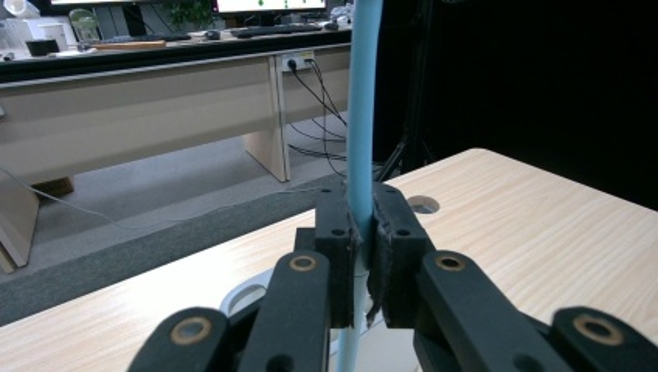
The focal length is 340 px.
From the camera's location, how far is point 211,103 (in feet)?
4.94

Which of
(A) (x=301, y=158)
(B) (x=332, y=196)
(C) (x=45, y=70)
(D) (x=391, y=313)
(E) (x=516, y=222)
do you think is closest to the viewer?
(D) (x=391, y=313)

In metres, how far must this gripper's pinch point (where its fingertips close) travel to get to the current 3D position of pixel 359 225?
0.02

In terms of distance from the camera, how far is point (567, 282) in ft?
1.20

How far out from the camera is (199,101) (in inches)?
57.95

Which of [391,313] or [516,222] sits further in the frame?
[516,222]

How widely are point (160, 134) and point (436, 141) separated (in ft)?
3.98

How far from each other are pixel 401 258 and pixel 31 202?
6.930ft

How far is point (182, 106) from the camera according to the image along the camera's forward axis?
144.5cm

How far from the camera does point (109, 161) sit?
4.577 ft

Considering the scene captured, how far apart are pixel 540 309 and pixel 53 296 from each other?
1531 mm

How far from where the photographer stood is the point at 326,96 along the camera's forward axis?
5.812ft

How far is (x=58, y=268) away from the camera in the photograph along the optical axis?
4.415ft

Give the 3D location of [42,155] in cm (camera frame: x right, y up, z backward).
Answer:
(-107.8, 11.5, -125.7)

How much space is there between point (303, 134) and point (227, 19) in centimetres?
81.5

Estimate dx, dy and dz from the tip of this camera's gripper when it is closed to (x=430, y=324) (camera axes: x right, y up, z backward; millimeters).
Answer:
(12, -22, 42)

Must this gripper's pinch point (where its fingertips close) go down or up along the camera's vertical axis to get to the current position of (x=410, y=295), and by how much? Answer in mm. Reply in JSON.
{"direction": "down", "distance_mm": 19}

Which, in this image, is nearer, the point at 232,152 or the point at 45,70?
the point at 45,70

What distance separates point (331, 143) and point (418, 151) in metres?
0.73

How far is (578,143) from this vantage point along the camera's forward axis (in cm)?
99.0

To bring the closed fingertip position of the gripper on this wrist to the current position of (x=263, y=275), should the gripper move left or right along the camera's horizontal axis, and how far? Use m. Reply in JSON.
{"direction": "left", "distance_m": 0.055}

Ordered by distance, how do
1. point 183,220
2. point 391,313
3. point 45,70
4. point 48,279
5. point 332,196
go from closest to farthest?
point 391,313 → point 332,196 → point 45,70 → point 48,279 → point 183,220

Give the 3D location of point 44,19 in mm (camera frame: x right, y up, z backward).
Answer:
(-1383, 813, -1627)

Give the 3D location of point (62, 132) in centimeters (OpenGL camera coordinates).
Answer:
(-100.2, 20.3, -125.7)

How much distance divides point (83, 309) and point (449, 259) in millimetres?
414

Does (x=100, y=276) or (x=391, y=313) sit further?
(x=100, y=276)

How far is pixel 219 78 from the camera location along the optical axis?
147.4cm
